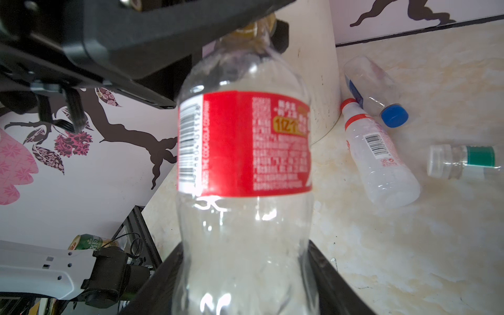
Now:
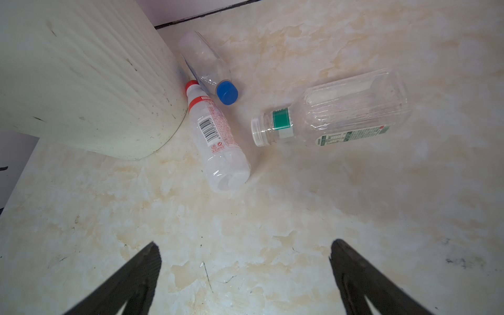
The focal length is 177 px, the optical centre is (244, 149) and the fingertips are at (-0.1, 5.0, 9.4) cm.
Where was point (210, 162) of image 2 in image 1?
[375, 173]
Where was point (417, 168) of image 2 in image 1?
out of view
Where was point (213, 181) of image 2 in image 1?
[375, 192]
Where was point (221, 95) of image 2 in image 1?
[388, 117]
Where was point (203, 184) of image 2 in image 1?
[345, 192]
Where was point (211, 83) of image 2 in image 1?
[379, 104]
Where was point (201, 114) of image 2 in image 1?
[363, 129]
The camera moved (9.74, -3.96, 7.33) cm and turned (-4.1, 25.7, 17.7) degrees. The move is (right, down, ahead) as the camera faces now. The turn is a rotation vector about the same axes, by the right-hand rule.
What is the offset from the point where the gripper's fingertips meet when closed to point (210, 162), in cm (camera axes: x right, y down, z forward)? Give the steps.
Match in image 1: (375, 173)
Lens distortion: small
Corrected for the turn = (375, 173) rotated by (4.1, -25.7, -17.7) degrees = (278, 134)
Shift in x = 278 - 210 = 68 px
Pixels from centre = 278 - 244 = 34 px
Depth = (focal length · move right - pixels from centre · move ahead) / shift = (177 · 9.74 - 34 · 7.33) / 68 = (1723.98 - 249.22) / 68 = 1474.76 / 68 = 21.7 cm
Right of the camera ≈ -4.2 cm
Down from the camera ≈ 1.4 cm
Offset = (right, down, depth) - fingertips = (-4.2, 1.4, 21.7) - (-0.1, 5.0, 9.4) = (-4.1, -3.6, 12.3) cm
Between the fingers? no
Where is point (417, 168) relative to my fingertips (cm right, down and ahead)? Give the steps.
Match in image 1: out of view, so can't triangulate
Estimated depth ≈ 19.2 cm
Right of the camera = (x - centre x) · depth / focal length = (417 - 244) · 19.2 / 177 = 18.8 cm
Down from the camera = (y - centre y) · depth / focal length = (168 - 149) · 19.2 / 177 = 2.1 cm
Offset = (right, down, depth) - fingertips = (18.8, 2.1, 19.2) - (-0.1, 5.0, 9.4) = (18.9, -2.9, 9.8) cm
Between the fingers? no
